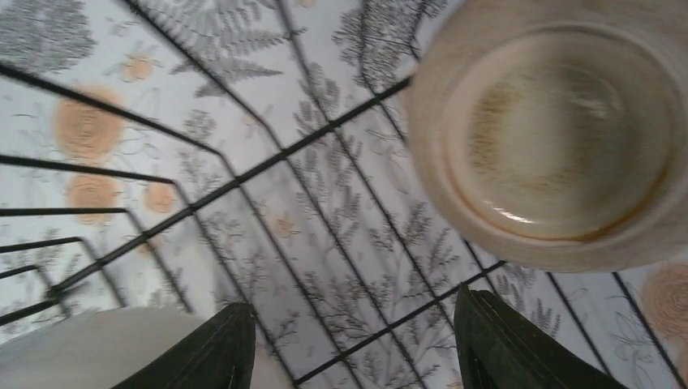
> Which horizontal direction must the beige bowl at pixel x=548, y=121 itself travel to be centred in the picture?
left
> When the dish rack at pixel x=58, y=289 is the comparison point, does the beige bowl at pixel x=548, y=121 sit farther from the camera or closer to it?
closer
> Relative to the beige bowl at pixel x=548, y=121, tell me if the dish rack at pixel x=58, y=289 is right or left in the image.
left
